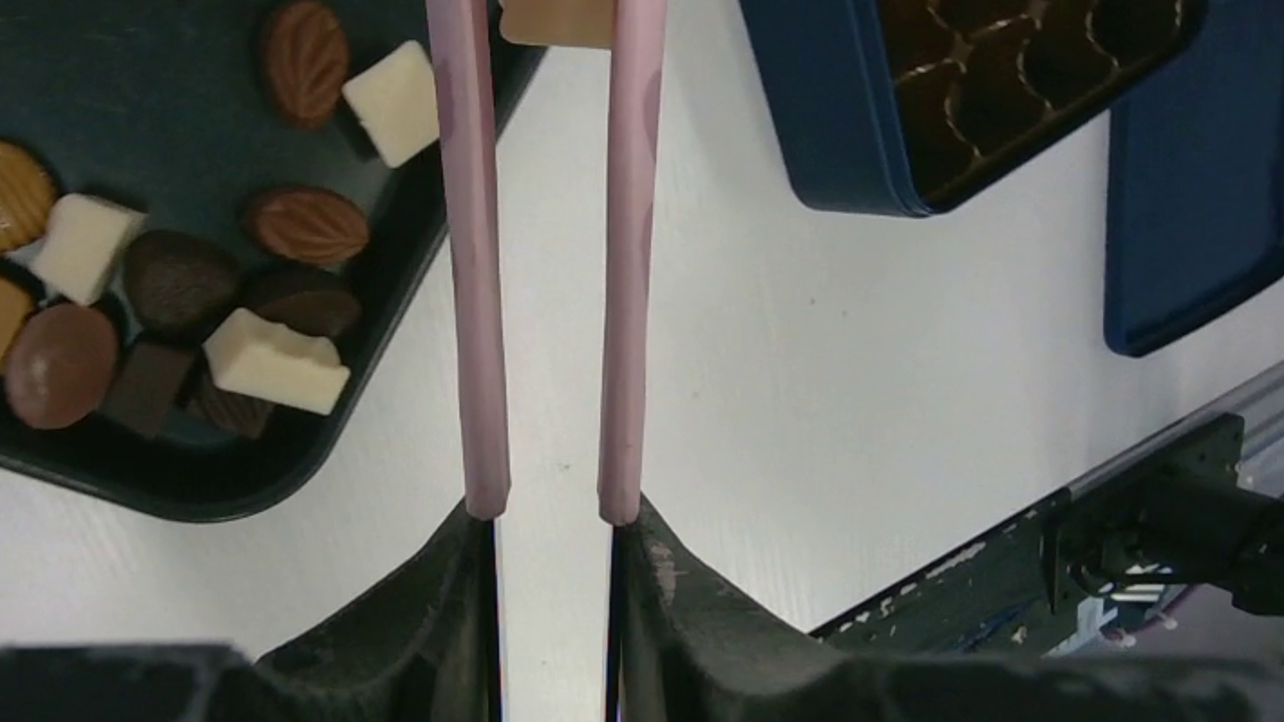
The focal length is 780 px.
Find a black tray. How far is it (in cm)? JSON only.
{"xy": [82, 60], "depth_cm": 20.8}
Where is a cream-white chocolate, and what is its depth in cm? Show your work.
Pixel: (273, 364)
Edge pixels: (209, 340), (342, 388)
Size in pixels = √((342 - 209)² + (388 - 340)²) = 141 px
True size ≈ 3.8 cm
Distance = focal length × true size / size in pixels = 780 × 3.8 / 141 = 21.0 cm
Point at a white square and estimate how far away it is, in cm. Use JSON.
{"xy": [391, 93], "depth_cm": 22.9}
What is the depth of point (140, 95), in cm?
21.6
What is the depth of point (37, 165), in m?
0.20
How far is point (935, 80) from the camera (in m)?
0.29
